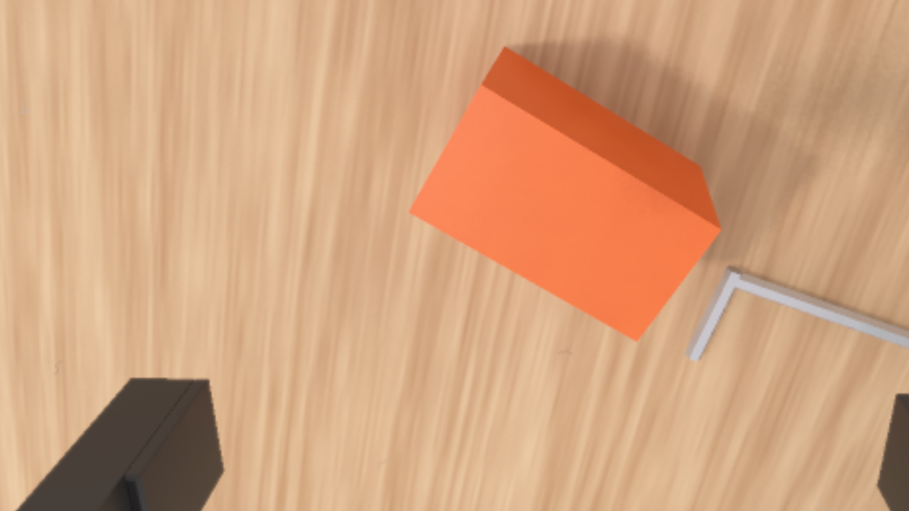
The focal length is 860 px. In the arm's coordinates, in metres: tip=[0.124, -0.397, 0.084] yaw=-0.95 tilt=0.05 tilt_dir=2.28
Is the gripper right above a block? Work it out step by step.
Block: pixel (571, 196)
Going straight down, the gripper lands at: (574, 189)
Offset right in the image ~ -0.001 m
Offset up in the image ~ -0.001 m
Image right, in the arm's axes = (cos(yaw), sin(yaw)) = (cos(-0.95), sin(-0.95)) = (0.582, -0.813)
Image up, in the arm's axes = (-sin(yaw), cos(yaw)) = (0.813, 0.582)
Move = offset right * image right + offset up * image up = -0.001 * (0.582, -0.813) + (-0.001) * (0.813, 0.582) = (-0.001, 0.000) m
Goal = tip + move = (0.124, -0.397) + (-0.001, 0.000) = (0.123, -0.397) m
Length of the move = sqrt((-0.001)**2 + 0.000**2) = 0.001 m
Lined up (within 0.02 m)? 0.001 < 0.02, so yes
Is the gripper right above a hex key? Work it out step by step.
Hex key: pixel (823, 312)
Going straight down, the gripper lands at: (574, 189)
Offset right in the image ~ 0.075 m
Offset up in the image ~ -0.051 m
Image right, in the arm's axes = (cos(yaw), sin(yaw)) = (cos(-0.95), sin(-0.95)) = (0.582, -0.813)
Image up, in the arm's axes = (-sin(yaw), cos(yaw)) = (0.813, 0.582)
Move = offset right * image right + offset up * image up = 0.075 * (0.582, -0.813) + (-0.051) * (0.813, 0.582) = (0.002, -0.091) m
Goal = tip + move = (0.124, -0.397) + (0.002, -0.091) = (0.126, -0.488) m
Length of the move = sqrt(0.002**2 + (-0.091)**2) = 0.091 m
Lined up (within 0.02 m)? 0.091 >= 0.02, so no
